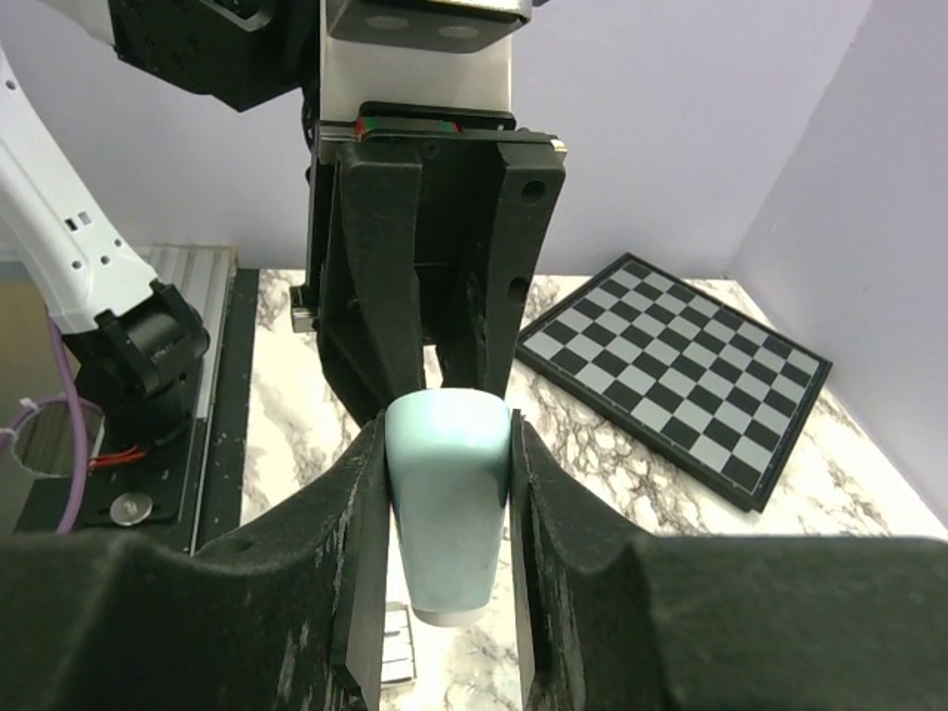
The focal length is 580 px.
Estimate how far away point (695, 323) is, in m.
0.770
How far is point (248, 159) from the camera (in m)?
0.665
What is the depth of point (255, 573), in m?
0.050
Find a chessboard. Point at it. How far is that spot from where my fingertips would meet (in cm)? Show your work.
Where the fingertips would meet: pixel (454, 435), depth ≈ 14.9 cm
Chessboard: pixel (696, 378), depth ≈ 68.7 cm
Forward = object depth - fingertip depth = 68.7 - 14.9 = 53.8 cm
Right of the fingertips ≈ 26.5 cm
Down from the fingertips ≈ 0.4 cm
Distance = √(forward² + right² + down²) = √(53.8² + 26.5² + 0.4²) = 60.0 cm
